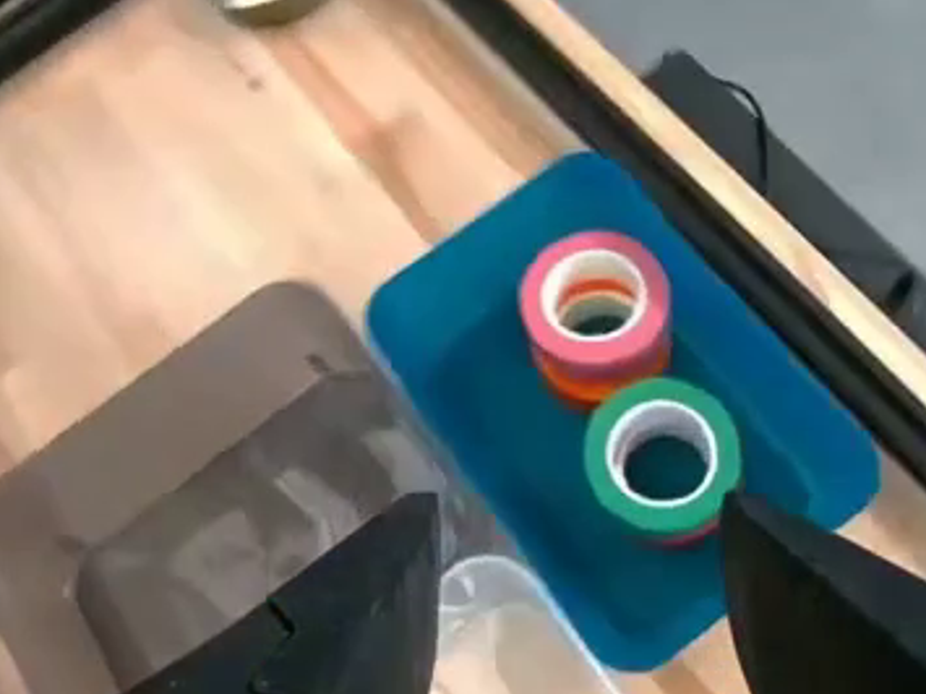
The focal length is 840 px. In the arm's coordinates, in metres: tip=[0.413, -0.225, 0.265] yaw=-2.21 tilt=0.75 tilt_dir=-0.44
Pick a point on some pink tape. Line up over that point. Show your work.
Pink tape: at (593, 306)
Going straight down, the gripper lands at: (652, 641)
Offset right in the image ≈ -0.018 m
Offset up in the image ≈ 0.146 m
Image right, in the arm's axes = (cos(yaw), sin(yaw)) = (cos(-2.21), sin(-2.21)) = (-0.597, -0.803)
Image up, in the arm's axes = (-sin(yaw), cos(yaw)) = (0.803, -0.597)
Move = offset right · image right + offset up · image up = -0.018 · (-0.597, -0.803) + 0.146 · (0.803, -0.597) = (0.128, -0.073) m
Target = tip + move = (0.413, -0.225) + (0.128, -0.073) = (0.541, -0.298) m
Distance to move = √(0.128² + (-0.073)²) = 0.147 m
Lined up before moving (within 0.02 m)? 0.147 ≥ 0.02, so no
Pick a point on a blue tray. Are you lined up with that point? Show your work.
Blue tray: at (757, 431)
Going straight down, the gripper lands at: (652, 641)
Offset right in the image ≈ 0.051 m
Offset up in the image ≈ 0.092 m
Image right, in the arm's axes = (cos(yaw), sin(yaw)) = (cos(-2.21), sin(-2.21)) = (-0.597, -0.803)
Image up, in the arm's axes = (-sin(yaw), cos(yaw)) = (0.803, -0.597)
Move = offset right · image right + offset up · image up = 0.051 · (-0.597, -0.803) + 0.092 · (0.803, -0.597) = (0.043, -0.096) m
Target = tip + move = (0.413, -0.225) + (0.043, -0.096) = (0.456, -0.321) m
Distance to move = √(0.043² + (-0.096)²) = 0.105 m
Lined up (within 0.02 m)? 0.105 ≥ 0.02, so no
